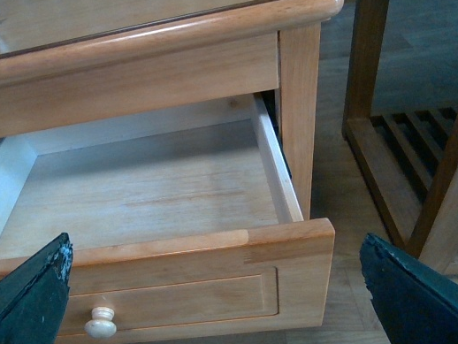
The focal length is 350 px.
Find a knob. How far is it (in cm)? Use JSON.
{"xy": [102, 322], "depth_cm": 27.3}
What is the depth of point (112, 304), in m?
0.280
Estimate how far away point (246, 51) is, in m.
0.325
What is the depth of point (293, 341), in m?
0.537
